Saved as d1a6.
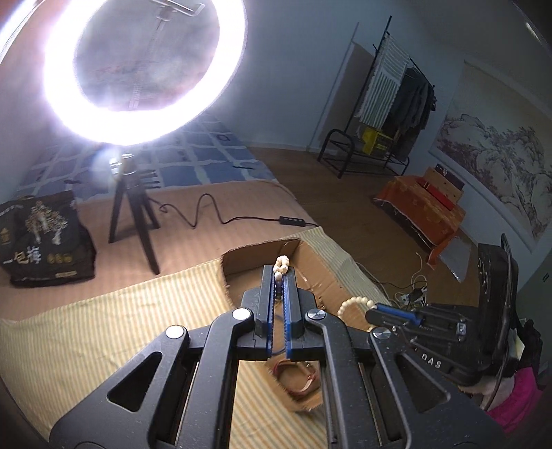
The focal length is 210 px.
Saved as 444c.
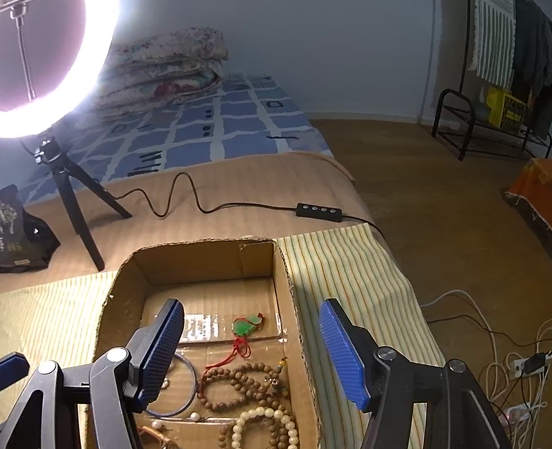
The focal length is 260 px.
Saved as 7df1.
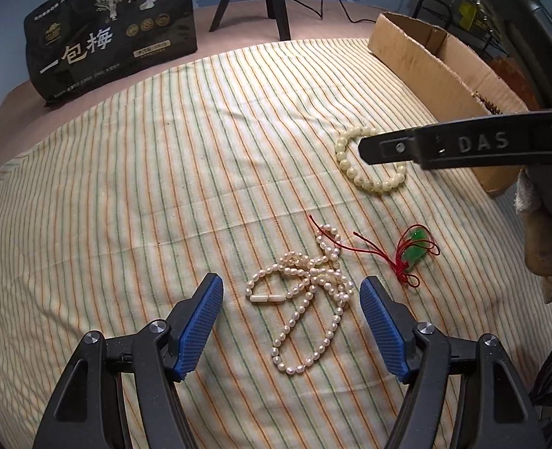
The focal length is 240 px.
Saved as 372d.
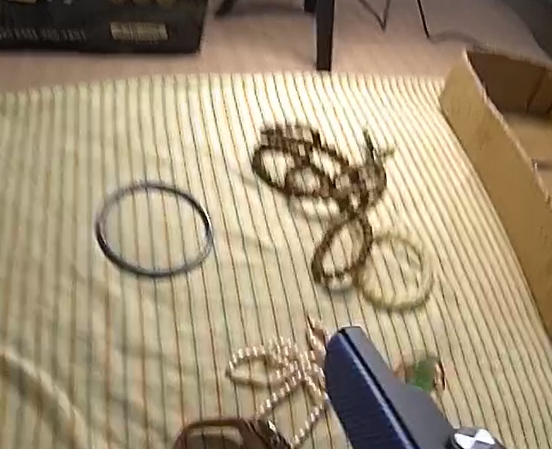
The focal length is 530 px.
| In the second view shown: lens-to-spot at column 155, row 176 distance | 0.49 m. |
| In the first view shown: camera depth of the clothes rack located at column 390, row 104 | 1.69 m. |
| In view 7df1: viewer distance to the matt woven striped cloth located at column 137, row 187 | 0.15 m. |
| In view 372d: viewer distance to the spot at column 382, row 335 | 0.31 m. |
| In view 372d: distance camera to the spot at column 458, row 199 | 0.41 m. |
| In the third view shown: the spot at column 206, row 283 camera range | 0.11 m. |
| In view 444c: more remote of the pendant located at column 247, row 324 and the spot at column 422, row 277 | The spot at column 422, row 277. |
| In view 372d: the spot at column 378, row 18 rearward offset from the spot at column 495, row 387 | 0.28 m. |
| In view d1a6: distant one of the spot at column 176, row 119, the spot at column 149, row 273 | The spot at column 149, row 273. |
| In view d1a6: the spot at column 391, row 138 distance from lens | 2.00 m. |
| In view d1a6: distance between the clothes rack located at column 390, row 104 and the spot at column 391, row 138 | 0.43 m. |
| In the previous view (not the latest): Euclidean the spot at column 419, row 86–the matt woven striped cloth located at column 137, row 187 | 0.29 m. |
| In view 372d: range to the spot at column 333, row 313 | 0.31 m. |
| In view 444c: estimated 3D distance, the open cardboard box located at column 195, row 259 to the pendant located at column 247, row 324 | 0.09 m. |
